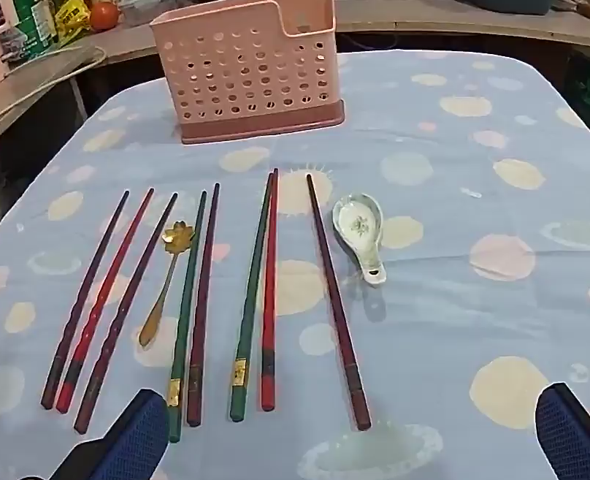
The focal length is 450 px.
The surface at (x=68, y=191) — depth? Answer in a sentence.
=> From where the picture was taken, the surface at (x=68, y=191) is about 18.5 inches away.
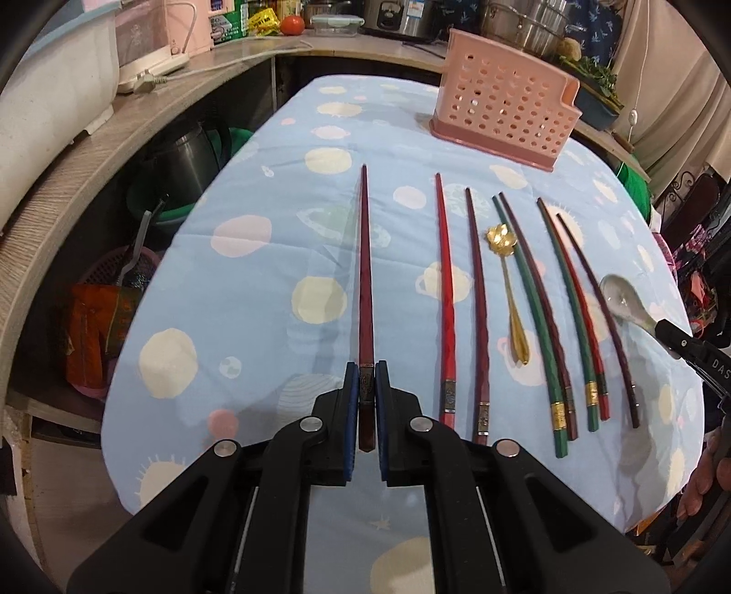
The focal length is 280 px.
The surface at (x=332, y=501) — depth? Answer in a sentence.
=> From where the picture was taken, the surface at (x=332, y=501) is about 4.6 inches away.
